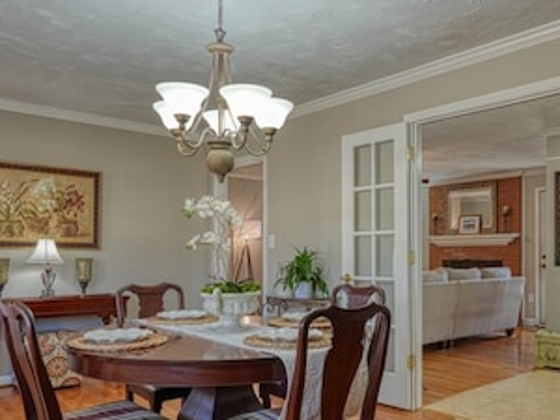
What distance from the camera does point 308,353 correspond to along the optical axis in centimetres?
195

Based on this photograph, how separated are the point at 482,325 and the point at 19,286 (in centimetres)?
502

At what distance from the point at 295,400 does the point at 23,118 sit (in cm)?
406

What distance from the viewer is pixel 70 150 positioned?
5.18 meters

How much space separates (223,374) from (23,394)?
2.67 ft

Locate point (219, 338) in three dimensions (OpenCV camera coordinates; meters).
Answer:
(-0.26, 0.56, 2.42)

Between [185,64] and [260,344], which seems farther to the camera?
[185,64]

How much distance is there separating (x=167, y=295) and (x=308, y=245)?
1658mm

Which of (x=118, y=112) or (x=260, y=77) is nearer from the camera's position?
(x=260, y=77)

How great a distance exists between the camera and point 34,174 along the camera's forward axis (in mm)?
4965

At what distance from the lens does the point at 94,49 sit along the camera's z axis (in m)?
3.62

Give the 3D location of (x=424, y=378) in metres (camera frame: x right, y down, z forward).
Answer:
(1.28, 1.49, 4.83)

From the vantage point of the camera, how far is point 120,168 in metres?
5.46

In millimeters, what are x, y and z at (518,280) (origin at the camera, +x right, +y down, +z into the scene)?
(3093, 924, 7109)

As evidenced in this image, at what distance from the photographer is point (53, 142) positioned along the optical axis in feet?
16.8

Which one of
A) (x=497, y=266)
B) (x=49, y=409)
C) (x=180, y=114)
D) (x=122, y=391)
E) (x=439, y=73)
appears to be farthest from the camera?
(x=497, y=266)

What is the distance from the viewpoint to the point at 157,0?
2.91 m

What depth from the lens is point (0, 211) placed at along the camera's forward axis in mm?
4797

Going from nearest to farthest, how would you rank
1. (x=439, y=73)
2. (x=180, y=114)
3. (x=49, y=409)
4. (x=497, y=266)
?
(x=49, y=409) → (x=180, y=114) → (x=439, y=73) → (x=497, y=266)

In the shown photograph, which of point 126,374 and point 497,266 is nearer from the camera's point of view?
point 126,374

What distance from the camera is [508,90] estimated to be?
338 cm

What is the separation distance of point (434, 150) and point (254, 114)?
488cm

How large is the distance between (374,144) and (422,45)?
93 centimetres
